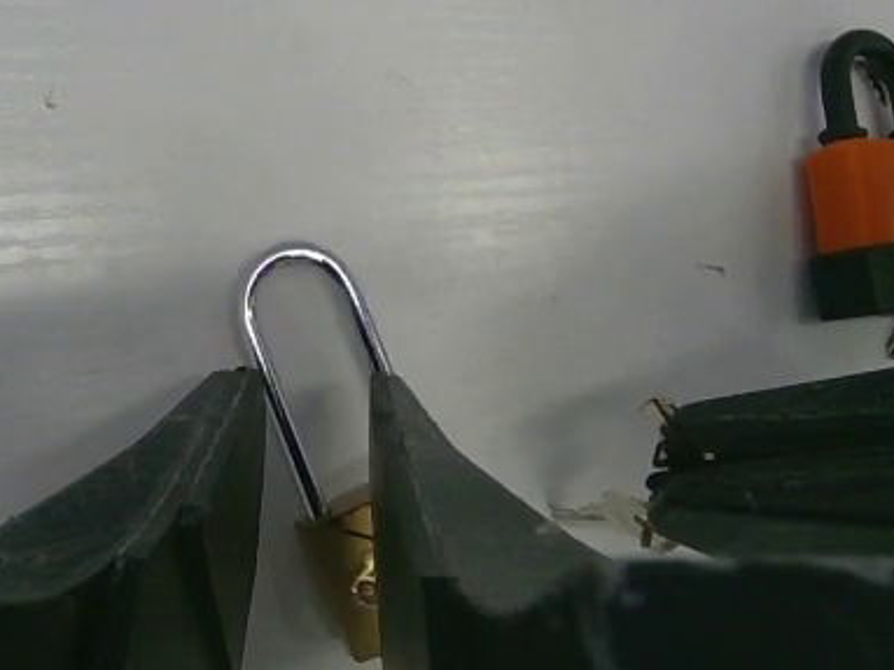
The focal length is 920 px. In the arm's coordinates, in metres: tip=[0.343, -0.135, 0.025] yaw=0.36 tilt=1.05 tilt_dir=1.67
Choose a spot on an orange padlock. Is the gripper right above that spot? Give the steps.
Orange padlock: pixel (888, 197)
Spot straight below the gripper: (274, 385)
Error right in the image ≈ 0.144 m
Error up in the image ≈ 0.044 m
Image right, in the arm's axes = (cos(yaw), sin(yaw)) = (cos(0.36), sin(0.36)) = (0.936, 0.352)
Image up, in the arm's axes = (-sin(yaw), cos(yaw)) = (-0.352, 0.936)
Move = error right * image right + error up * image up = 0.144 * (0.936, 0.352) + 0.044 * (-0.352, 0.936) = (0.119, 0.092) m
Goal = tip + move = (0.343, -0.135) + (0.119, 0.092) = (0.462, -0.043) m
Distance to move = sqrt(0.119^2 + 0.092^2) = 0.150 m
Lined up (within 0.02 m)? 0.150 >= 0.02, so no
